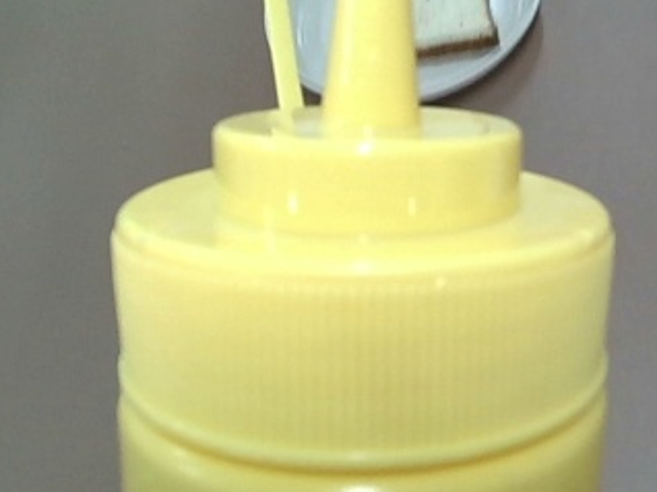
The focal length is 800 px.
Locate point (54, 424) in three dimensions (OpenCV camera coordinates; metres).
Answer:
(-0.156, 0.103, 0.492)

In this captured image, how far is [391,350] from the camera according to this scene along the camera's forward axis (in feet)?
0.26

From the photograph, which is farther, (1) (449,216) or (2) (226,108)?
(2) (226,108)

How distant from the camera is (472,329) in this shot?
8.0 centimetres

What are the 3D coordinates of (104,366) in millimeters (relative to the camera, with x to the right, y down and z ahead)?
(-131, 72, 502)

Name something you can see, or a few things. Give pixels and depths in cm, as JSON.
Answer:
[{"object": "yellow squeeze bottle", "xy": [364, 404], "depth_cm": 7.9}]

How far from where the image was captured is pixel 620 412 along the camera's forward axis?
39.4cm

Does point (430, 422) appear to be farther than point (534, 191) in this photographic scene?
No

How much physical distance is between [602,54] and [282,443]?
48.5 centimetres

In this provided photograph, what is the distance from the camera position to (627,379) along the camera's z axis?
0.40 meters

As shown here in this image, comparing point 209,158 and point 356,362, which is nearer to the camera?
point 356,362

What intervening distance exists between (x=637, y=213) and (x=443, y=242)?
1.300 ft

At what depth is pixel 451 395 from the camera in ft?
0.26

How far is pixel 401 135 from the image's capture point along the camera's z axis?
89 mm

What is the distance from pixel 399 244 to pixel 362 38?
0.087 ft

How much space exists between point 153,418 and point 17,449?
17.54 inches

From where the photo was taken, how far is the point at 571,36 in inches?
20.42

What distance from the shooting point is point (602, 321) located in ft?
1.10
